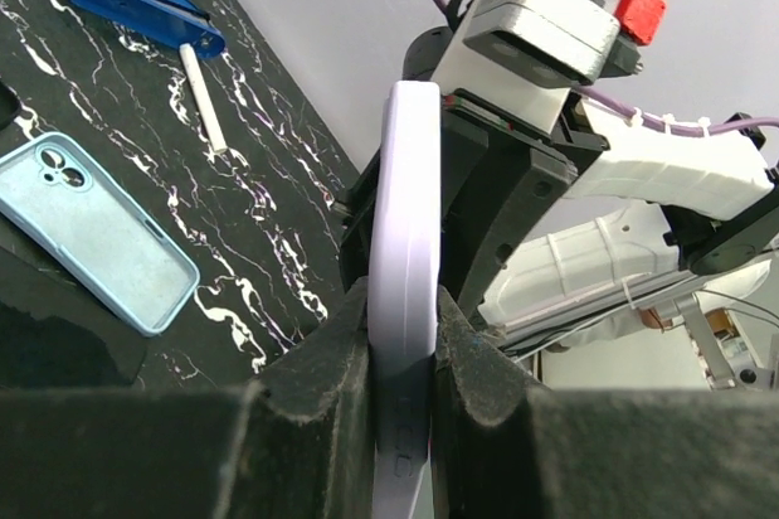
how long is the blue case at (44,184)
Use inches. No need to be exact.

Looks like 6 inches.

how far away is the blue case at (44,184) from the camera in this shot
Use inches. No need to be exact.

About 14 inches.

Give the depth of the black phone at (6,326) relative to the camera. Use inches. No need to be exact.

Around 12 inches.

